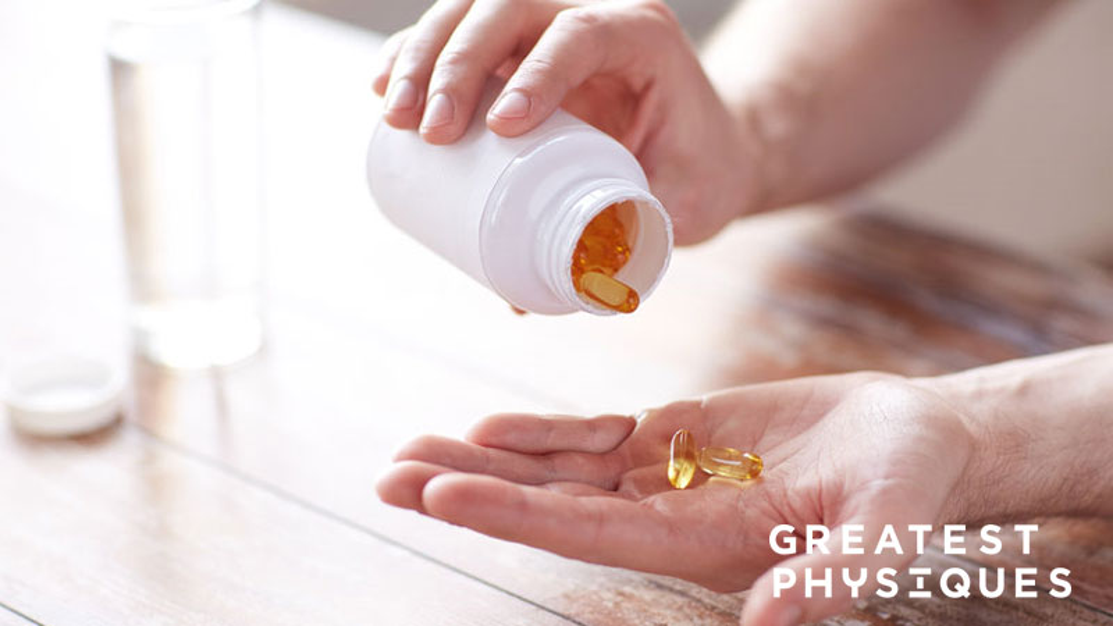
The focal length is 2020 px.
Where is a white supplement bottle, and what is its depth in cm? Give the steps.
Pixel: (521, 206)
Opposite edges: (367, 170), (671, 242)
Span in pixels = √((671 − 367)² + (242 − 170)²) = 312 px
Real span ≈ 9.5 cm
Depth = focal length × real span / span in pixels = 2020 × 9.5 / 312 = 61.5 cm
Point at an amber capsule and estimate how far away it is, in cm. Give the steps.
Pixel: (729, 463)
Opposite edges: (699, 458), (761, 468)
Span in pixels = √((761 − 699)² + (468 − 458)²) = 63 px
Real span ≈ 2.0 cm
Depth = focal length × real span / span in pixels = 2020 × 2.0 / 63 = 64.1 cm
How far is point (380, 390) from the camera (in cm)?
74.8
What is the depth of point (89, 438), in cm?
71.3
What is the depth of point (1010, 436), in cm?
66.2
